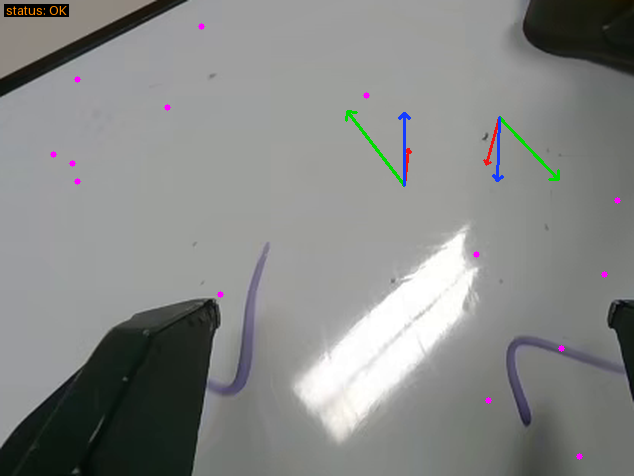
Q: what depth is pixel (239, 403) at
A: Approximately 0.120 m
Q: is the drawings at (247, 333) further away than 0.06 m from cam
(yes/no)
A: Yes
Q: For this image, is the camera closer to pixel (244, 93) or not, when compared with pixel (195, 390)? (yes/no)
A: No
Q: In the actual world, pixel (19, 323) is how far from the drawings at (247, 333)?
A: Approximately 0.045 m
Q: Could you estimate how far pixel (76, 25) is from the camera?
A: Approximately 0.176 m
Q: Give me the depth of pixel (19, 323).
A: Approximately 0.125 m
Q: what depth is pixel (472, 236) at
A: Approximately 0.142 m
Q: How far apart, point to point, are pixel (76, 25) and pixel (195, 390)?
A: Approximately 0.127 m
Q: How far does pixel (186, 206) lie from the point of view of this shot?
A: Approximately 0.142 m
